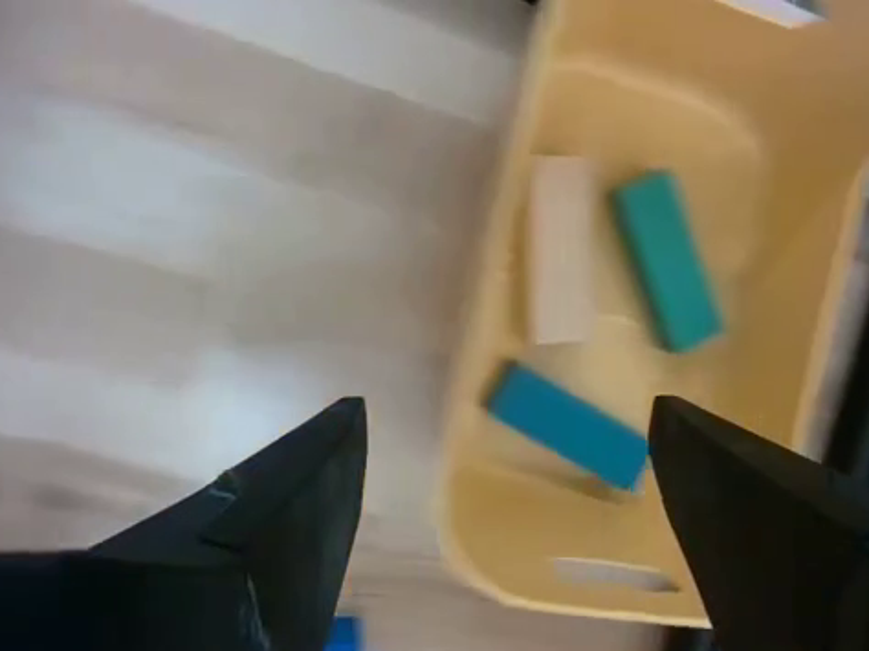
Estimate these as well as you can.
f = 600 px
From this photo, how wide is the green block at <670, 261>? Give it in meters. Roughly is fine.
About 0.03 meters
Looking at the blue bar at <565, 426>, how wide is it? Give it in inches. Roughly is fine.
About 1 inch
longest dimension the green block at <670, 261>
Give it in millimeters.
About 74 millimeters
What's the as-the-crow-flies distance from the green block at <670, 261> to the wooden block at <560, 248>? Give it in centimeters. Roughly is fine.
About 5 centimeters
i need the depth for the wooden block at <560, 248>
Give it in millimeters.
About 233 millimeters
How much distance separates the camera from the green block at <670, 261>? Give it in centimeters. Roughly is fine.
About 24 centimeters
